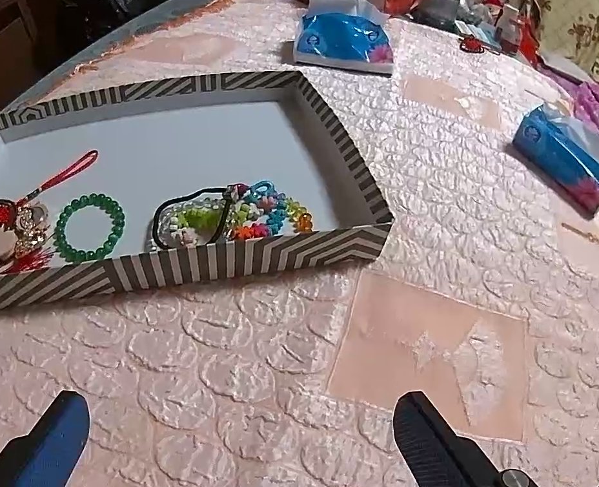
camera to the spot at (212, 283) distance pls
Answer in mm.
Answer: The camera is 250 mm from the spot at (212, 283).
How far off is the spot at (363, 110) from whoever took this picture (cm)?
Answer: Roughly 42.8 cm from the viewpoint.
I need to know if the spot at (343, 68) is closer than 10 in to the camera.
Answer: No.
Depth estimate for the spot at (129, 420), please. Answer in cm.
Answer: The spot at (129, 420) sits about 18.3 cm away.
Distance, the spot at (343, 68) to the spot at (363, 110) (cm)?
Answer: I get 11.7 cm.
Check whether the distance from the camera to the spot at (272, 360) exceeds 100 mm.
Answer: Yes.
